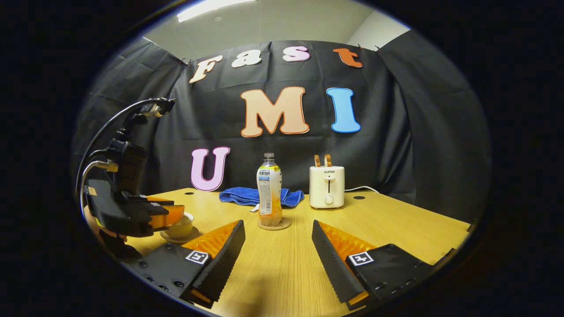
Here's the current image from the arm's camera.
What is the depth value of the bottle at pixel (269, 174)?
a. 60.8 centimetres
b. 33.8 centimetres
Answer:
b
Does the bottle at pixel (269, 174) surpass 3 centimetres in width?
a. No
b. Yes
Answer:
b
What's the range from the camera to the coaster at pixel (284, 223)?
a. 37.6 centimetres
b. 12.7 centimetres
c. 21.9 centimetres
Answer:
a
